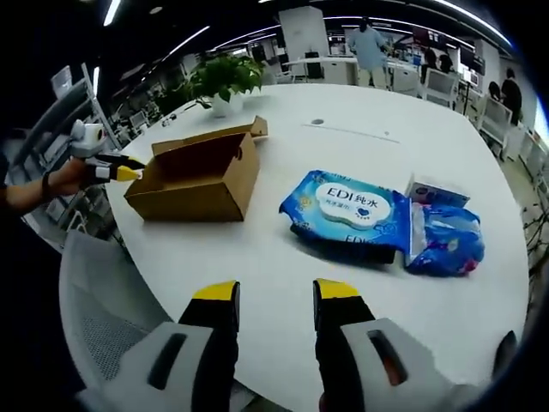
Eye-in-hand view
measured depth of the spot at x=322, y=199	10 inches
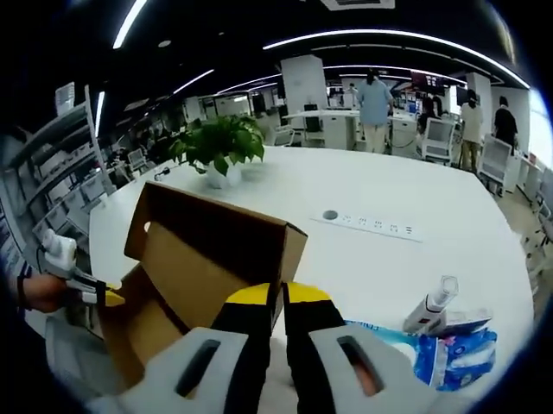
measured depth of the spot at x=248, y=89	200 inches
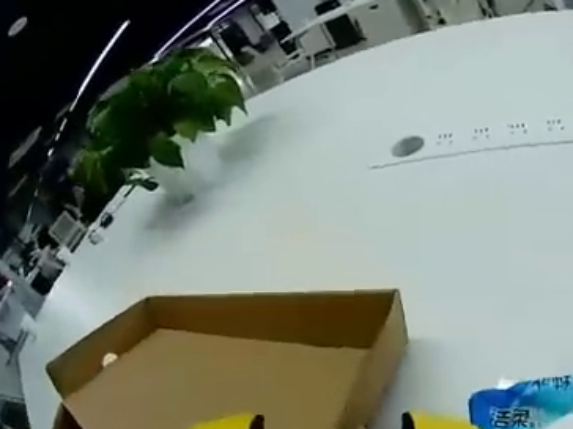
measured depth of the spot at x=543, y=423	3 inches
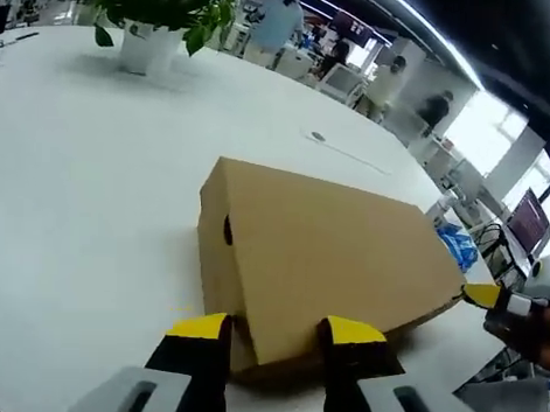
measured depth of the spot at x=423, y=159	151 inches
